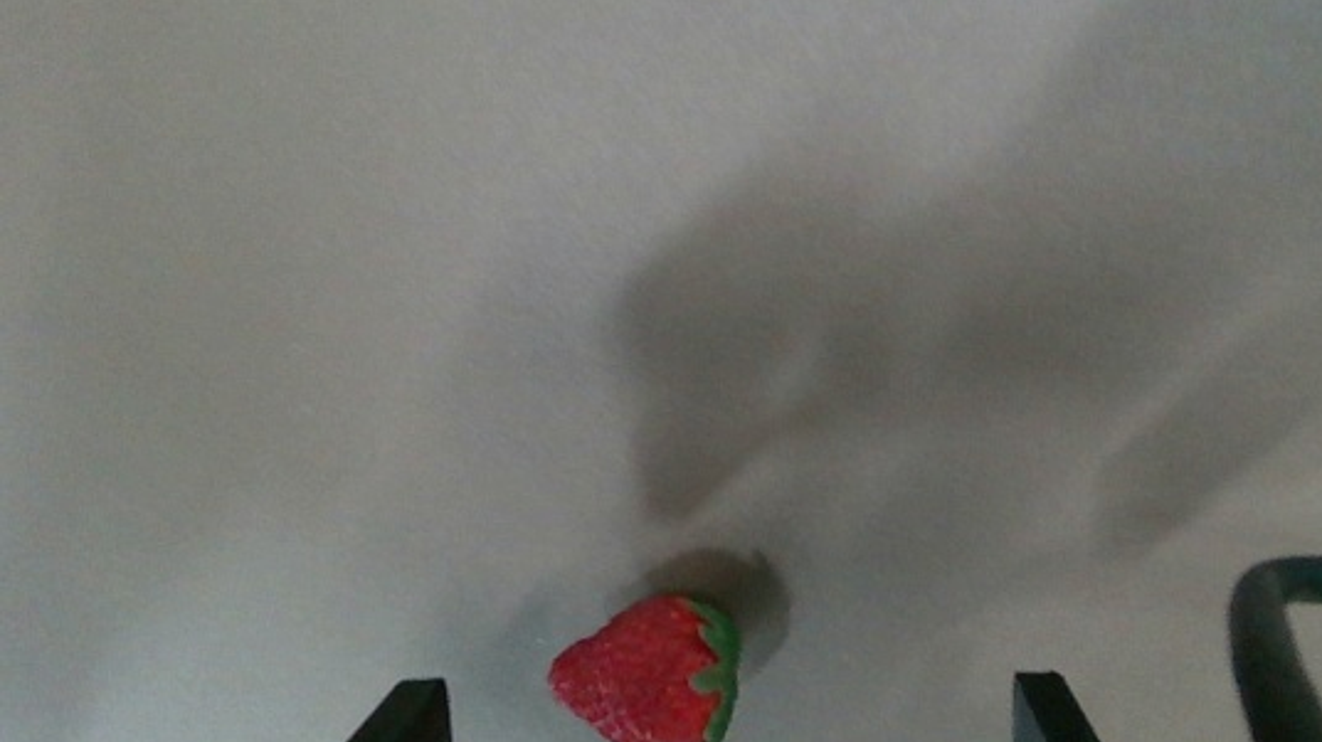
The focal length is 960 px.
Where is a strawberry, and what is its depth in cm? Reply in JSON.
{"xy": [649, 681], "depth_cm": 18.0}
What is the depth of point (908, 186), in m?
0.164
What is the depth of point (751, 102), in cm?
16.3
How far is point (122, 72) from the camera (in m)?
0.175
